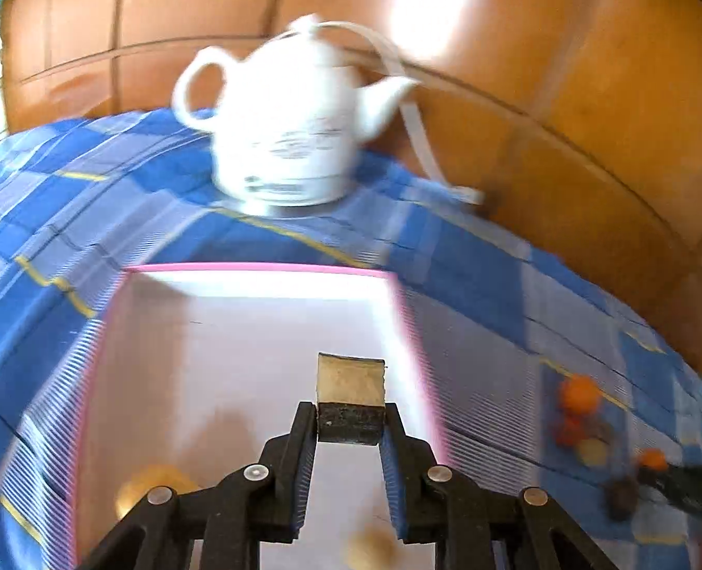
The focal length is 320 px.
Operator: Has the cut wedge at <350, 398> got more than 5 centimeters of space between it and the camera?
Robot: Yes
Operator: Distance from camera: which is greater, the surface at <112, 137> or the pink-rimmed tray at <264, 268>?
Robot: Of the two, the surface at <112, 137> and the pink-rimmed tray at <264, 268>, the farther is the surface at <112, 137>.
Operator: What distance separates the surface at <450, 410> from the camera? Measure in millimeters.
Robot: From the viewpoint of this photo, the surface at <450, 410> is 193 millimeters away.
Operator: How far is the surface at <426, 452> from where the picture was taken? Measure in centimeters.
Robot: The surface at <426, 452> appears at a camera distance of 8 centimeters.
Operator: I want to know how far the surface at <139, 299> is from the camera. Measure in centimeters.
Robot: From the viewpoint of this photo, the surface at <139, 299> is 18 centimeters away.
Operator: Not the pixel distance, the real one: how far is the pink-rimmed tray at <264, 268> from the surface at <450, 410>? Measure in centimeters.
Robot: The distance of the pink-rimmed tray at <264, 268> from the surface at <450, 410> is about 15 centimeters.
